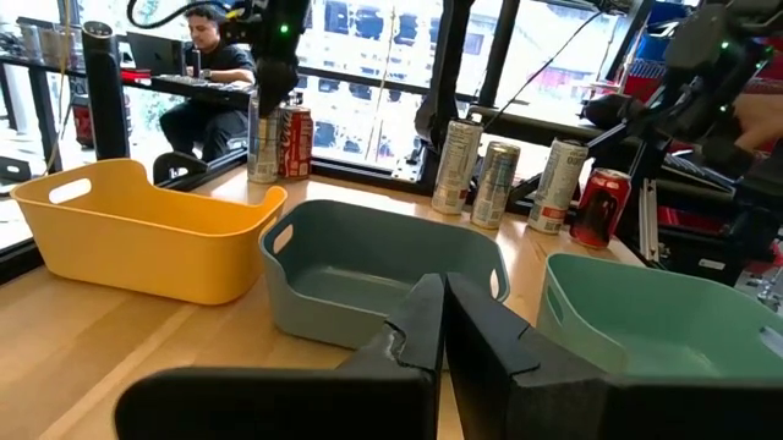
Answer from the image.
The true width of the red can located at (x=607, y=190) is 6.5 cm.
Relative to the camera, the red can located at (x=607, y=190) sits at a depth of 63.2 cm.
Tip to tip, the red can located at (x=607, y=190) measures about 12.9 cm.
